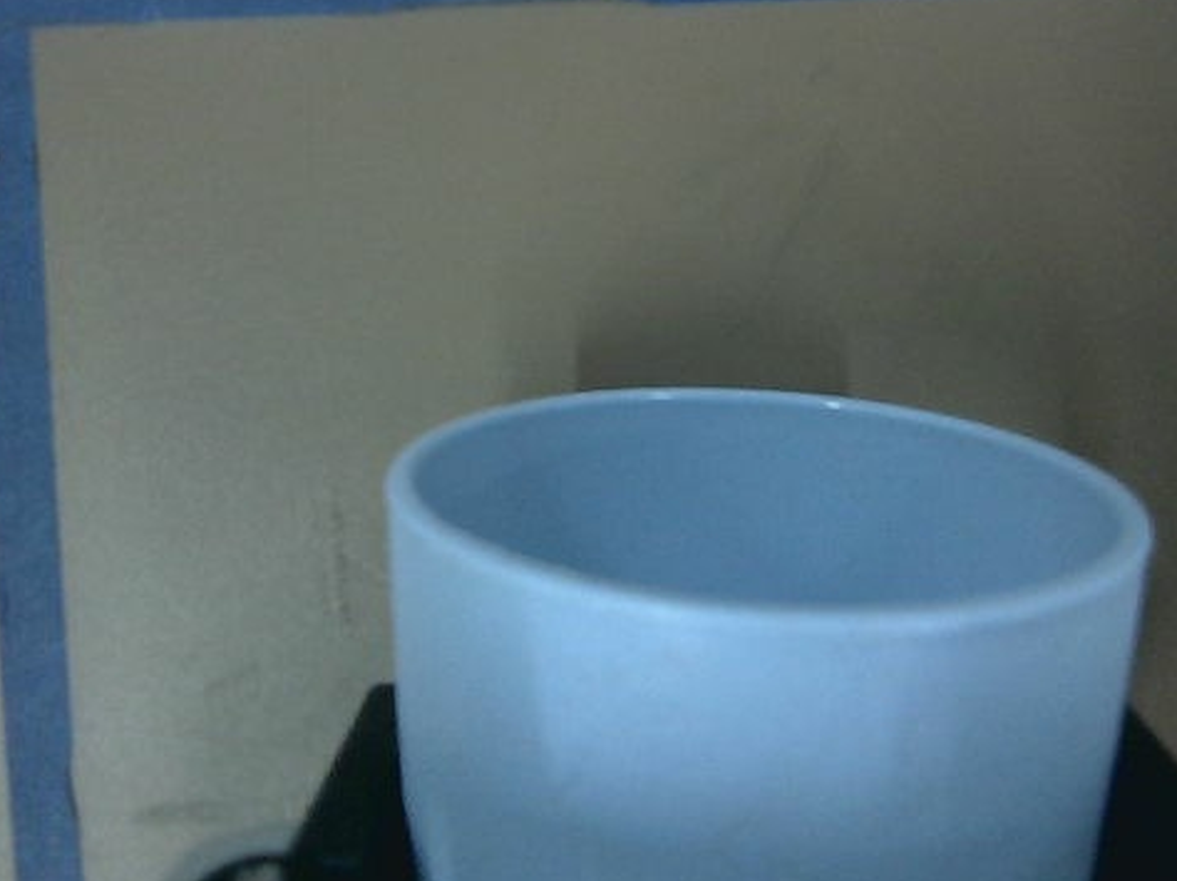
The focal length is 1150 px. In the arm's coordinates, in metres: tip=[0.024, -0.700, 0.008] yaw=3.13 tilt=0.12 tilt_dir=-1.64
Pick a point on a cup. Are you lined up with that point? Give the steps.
Cup: at (736, 641)
Where the gripper would land: (727, 700)
Error right in the image ≈ -0.003 m
Error up in the image ≈ 0.027 m
Image right, in the arm's axes = (cos(yaw), sin(yaw)) = (cos(3.13), sin(3.13)) = (-1.000, 0.012)
Image up, in the arm's axes = (-sin(yaw), cos(yaw)) = (-0.012, -1.000)
Move = error right × image right + error up × image up = -0.003 × (-1.000, 0.012) + 0.027 × (-0.012, -1.000) = (0.003, -0.027) m
Goal = tip + move = (0.024, -0.700) + (0.003, -0.027) = (0.027, -0.727) m
Length of the move = √(0.003² + (-0.027)²) = 0.027 m
Lined up (within 0.02 m)? 0.027 ≥ 0.02, so no
